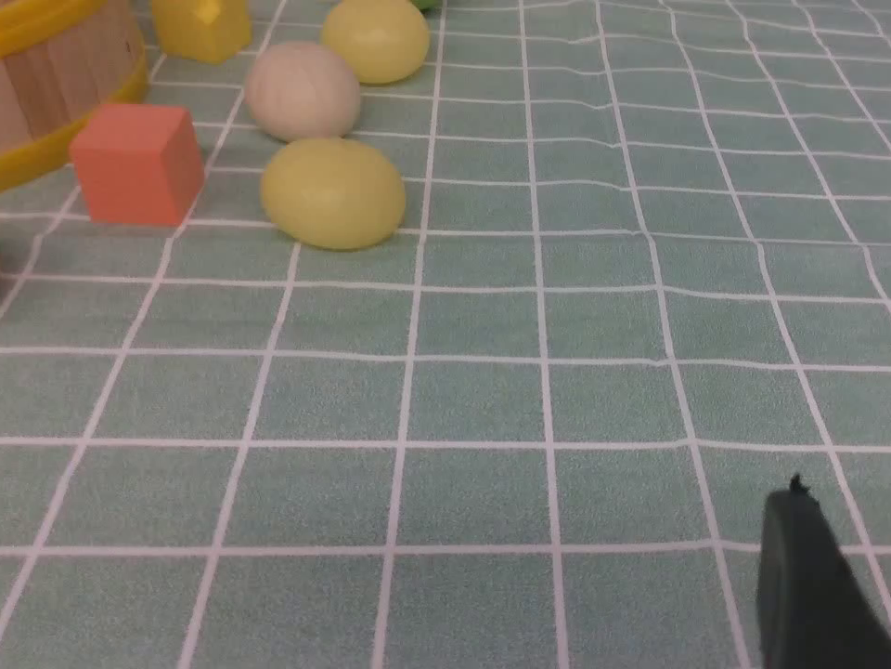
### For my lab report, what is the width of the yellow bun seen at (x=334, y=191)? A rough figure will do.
~2 inches.

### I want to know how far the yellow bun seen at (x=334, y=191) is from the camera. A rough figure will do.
~13 inches.

